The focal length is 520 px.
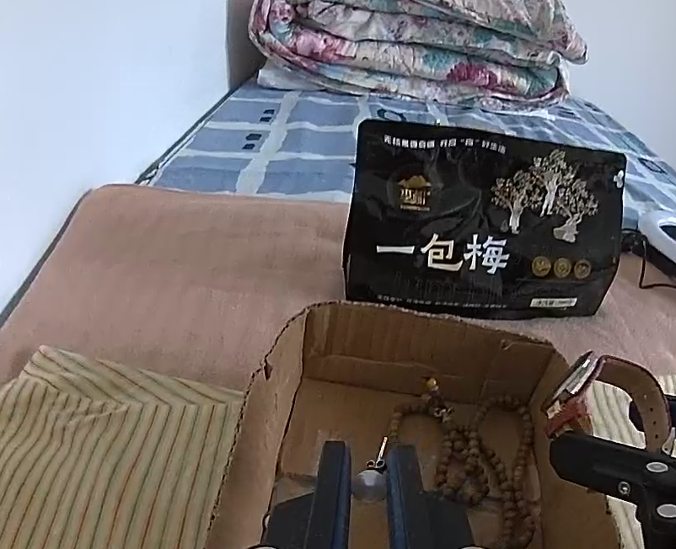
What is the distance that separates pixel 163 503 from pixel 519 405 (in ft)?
0.755

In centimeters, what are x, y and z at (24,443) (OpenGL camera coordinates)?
(-19.8, -10.0, -26.9)

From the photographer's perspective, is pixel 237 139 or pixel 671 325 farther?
pixel 237 139

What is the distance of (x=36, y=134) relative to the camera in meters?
0.417

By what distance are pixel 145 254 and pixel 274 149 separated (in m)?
0.364

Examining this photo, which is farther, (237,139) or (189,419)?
(237,139)

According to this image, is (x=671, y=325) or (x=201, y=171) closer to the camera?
(x=671, y=325)

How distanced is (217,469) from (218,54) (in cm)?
91.2

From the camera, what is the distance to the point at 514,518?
0.832ft

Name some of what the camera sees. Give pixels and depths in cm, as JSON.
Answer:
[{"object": "small earring", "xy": [369, 483], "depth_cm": 11.8}]

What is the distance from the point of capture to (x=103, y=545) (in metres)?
0.224

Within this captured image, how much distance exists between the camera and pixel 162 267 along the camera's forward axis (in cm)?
44.9

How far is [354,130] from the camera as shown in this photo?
2.857 feet

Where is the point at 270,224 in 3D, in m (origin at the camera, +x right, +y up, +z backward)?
(-0.068, 0.052, -0.526)

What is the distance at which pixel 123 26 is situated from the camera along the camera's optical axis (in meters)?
0.547

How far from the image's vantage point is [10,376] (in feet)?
1.037

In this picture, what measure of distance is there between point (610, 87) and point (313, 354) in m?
1.641

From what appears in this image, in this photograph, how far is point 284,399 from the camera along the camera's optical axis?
0.980 ft
